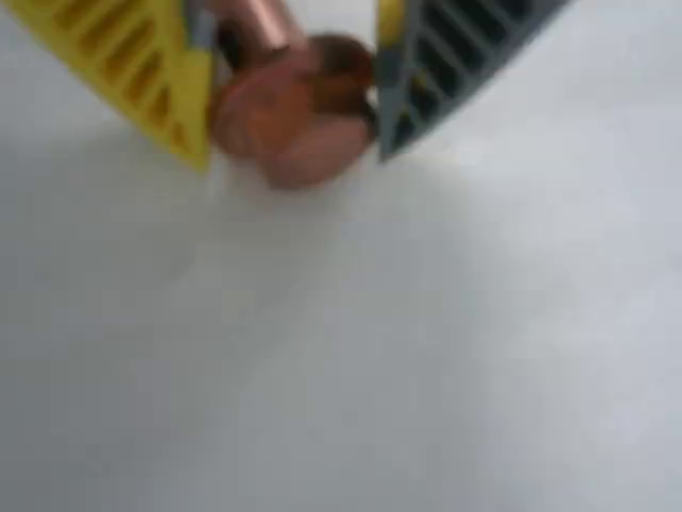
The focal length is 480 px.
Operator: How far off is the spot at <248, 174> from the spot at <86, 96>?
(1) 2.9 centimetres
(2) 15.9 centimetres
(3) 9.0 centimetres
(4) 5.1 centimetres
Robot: 4
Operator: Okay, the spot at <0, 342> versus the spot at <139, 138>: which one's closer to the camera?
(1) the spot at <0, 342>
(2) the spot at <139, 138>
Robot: 2
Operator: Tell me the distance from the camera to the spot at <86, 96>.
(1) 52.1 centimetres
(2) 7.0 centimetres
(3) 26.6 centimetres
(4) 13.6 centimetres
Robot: 4
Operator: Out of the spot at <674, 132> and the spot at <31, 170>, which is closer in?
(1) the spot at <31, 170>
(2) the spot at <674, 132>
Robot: 2
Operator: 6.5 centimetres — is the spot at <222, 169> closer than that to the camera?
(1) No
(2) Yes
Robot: 1
